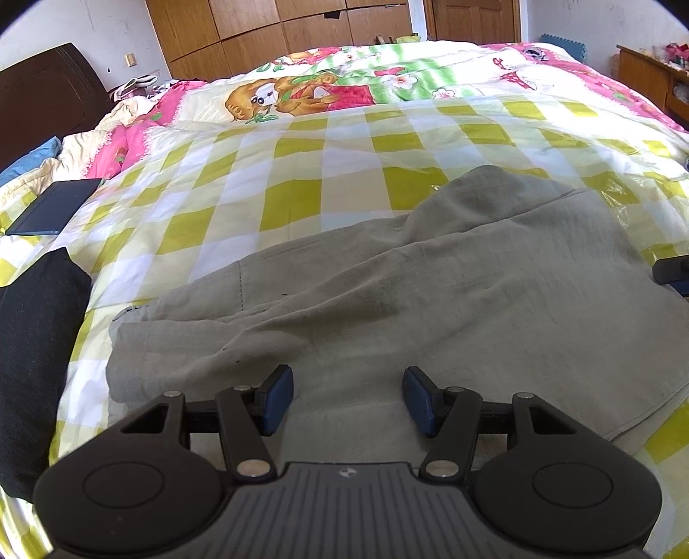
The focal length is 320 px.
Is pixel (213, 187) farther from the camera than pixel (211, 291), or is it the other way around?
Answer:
pixel (213, 187)
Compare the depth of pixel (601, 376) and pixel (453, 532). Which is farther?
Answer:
pixel (601, 376)
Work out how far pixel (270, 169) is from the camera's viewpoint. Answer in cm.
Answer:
~30.9 centimeters
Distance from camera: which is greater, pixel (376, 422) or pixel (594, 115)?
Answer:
pixel (594, 115)
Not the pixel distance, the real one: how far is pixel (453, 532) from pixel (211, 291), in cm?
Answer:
~20.0 centimeters
